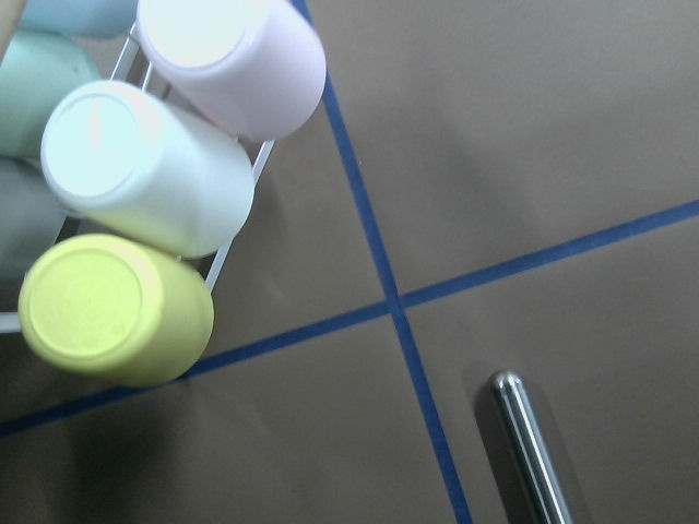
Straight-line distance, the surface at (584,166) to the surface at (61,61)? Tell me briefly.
Close to 318 millimeters.
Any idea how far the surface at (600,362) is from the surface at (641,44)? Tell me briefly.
About 213 millimeters.
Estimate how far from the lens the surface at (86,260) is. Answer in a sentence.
The depth is 207 millimeters.
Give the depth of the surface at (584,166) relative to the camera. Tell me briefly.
Depth: 335 millimeters.
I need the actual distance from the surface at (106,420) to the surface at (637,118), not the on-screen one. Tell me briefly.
approx 419 millimeters
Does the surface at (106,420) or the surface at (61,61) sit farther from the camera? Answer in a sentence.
I'd go with the surface at (106,420).
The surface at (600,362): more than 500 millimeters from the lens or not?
no
